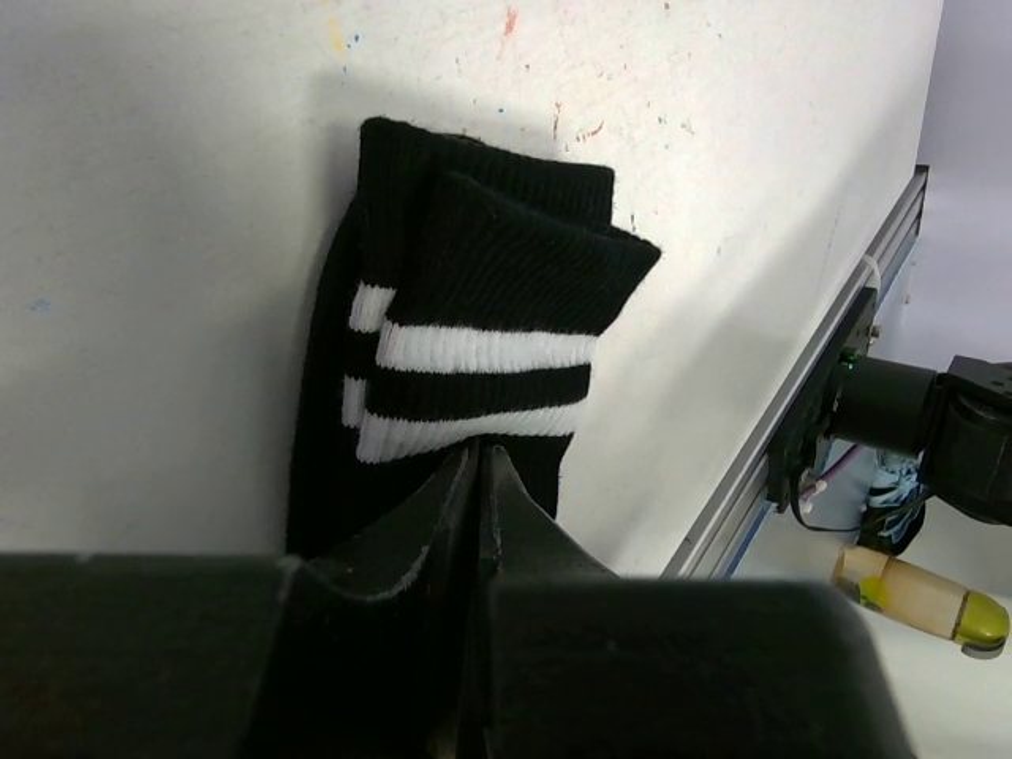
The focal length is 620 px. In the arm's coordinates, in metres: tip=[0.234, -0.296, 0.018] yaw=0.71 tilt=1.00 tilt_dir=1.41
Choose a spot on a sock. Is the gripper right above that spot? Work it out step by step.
Sock: at (508, 296)
Going straight down, the gripper lands at: (443, 443)
Offset right in the image ≈ -0.004 m
Offset up in the image ≈ 0.040 m
Image right, in the arm's axes = (cos(yaw), sin(yaw)) = (cos(0.71), sin(0.71)) = (0.758, 0.652)
Image up, in the arm's axes = (-sin(yaw), cos(yaw)) = (-0.652, 0.758)
Move = offset right * image right + offset up * image up = -0.004 * (0.758, 0.652) + 0.040 * (-0.652, 0.758) = (-0.029, 0.028) m
Target = tip + move = (0.234, -0.296) + (-0.029, 0.028) = (0.205, -0.268) m
Length of the move = sqrt((-0.029)^2 + 0.028^2) = 0.040 m
Lined up (within 0.02 m)? 0.040 >= 0.02, so no
